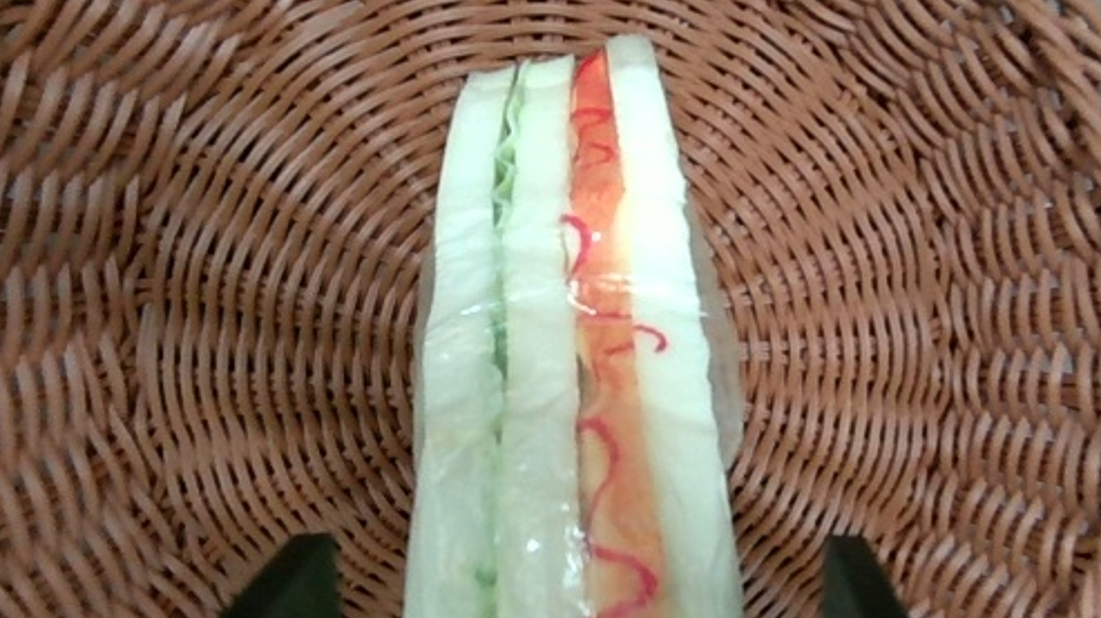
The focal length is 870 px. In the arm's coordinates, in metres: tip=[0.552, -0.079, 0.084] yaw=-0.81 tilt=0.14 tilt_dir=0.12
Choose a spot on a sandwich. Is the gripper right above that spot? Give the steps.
Sandwich: at (579, 427)
Going straight down, the gripper lands at: (587, 558)
Gap right in the picture ≈ -0.001 m
Gap up in the picture ≈ 0.031 m
Picture right, in the arm's axes = (cos(yaw), sin(yaw)) = (cos(-0.81), sin(-0.81)) = (0.689, -0.724)
Picture up, in the arm's axes = (-sin(yaw), cos(yaw)) = (0.724, 0.689)
Move = gap right * picture right + gap up * picture up = -0.001 * (0.689, -0.724) + 0.031 * (0.724, 0.689) = (0.022, 0.022) m
Goal = tip + move = (0.552, -0.079) + (0.022, 0.022) = (0.574, -0.057) m
Length of the move = sqrt(0.022^2 + 0.022^2) = 0.031 m
Lined up (within 0.02 m)? 0.031 >= 0.02, so no
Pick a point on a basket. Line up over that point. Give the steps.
Basket: at (177, 181)
Going straight down, the gripper lands at: (587, 558)
Gap right in the picture ≈ -0.102 m
Gap up in the picture ≈ 0.076 m
Picture right, in the arm's axes = (cos(yaw), sin(yaw)) = (cos(-0.81), sin(-0.81)) = (0.689, -0.724)
Picture up, in the arm's axes = (-sin(yaw), cos(yaw)) = (0.724, 0.689)
Move = gap right * picture right + gap up * picture up = -0.102 * (0.689, -0.724) + 0.076 * (0.724, 0.689) = (-0.015, 0.126) m
Goal = tip + move = (0.552, -0.079) + (-0.015, 0.126) = (0.537, 0.047) m
Length of the move = sqrt((-0.015)^2 + 0.126^2) = 0.127 m
Lined up already (within 0.02 m)? 0.127 >= 0.02, so no
